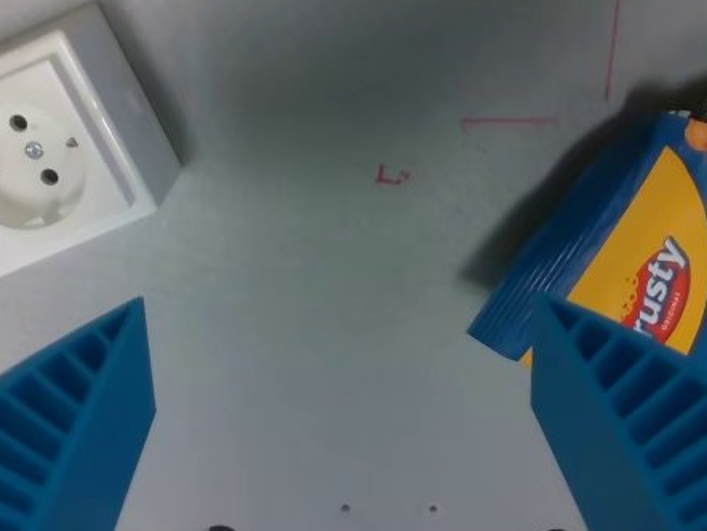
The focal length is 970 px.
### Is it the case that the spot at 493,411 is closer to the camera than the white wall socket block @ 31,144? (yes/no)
No

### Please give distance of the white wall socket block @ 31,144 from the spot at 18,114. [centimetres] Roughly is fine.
Approximately 1 cm.

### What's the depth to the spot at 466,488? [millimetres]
Estimated at 376 mm.

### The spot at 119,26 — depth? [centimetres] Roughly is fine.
Somewhere near 30 cm.

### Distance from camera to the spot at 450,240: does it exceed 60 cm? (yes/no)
No

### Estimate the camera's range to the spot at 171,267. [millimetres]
That's 334 mm.

